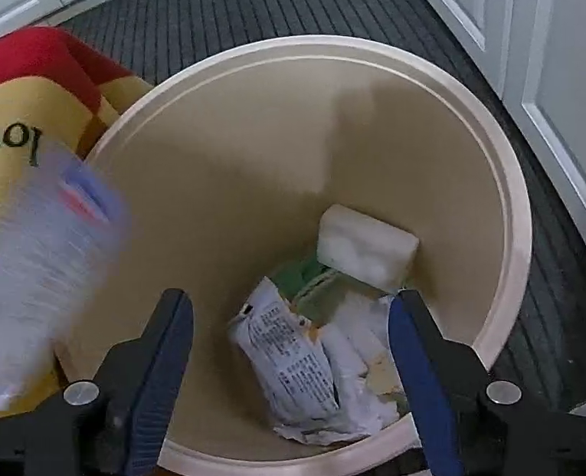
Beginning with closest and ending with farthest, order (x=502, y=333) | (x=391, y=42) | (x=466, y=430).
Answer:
1. (x=466, y=430)
2. (x=502, y=333)
3. (x=391, y=42)

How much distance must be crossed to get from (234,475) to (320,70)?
0.243 m

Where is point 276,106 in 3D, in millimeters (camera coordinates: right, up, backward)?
(-12, 93, -327)

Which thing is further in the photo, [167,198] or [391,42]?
[391,42]

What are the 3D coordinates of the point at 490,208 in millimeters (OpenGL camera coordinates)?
(104, 14, -235)

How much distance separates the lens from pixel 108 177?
0.287m

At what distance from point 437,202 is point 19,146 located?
275 mm

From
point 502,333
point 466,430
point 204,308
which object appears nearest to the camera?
point 466,430

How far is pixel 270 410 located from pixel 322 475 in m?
0.223

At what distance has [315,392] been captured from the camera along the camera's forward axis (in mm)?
373

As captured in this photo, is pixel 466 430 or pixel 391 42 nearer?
pixel 466 430

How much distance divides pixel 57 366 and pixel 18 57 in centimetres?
20.1

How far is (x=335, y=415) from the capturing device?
0.372 m

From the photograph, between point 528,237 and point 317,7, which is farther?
point 317,7

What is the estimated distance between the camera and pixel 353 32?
93.0 cm

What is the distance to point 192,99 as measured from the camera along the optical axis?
30.9cm

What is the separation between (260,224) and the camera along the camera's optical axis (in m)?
0.424

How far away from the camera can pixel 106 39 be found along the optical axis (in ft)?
3.791

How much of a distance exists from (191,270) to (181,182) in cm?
7.8

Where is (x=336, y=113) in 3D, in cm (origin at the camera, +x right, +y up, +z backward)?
(3.1, 8.7, -32.4)

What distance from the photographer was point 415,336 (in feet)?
0.317

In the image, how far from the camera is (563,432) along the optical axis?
0.067 meters

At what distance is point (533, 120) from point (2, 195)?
0.643 metres
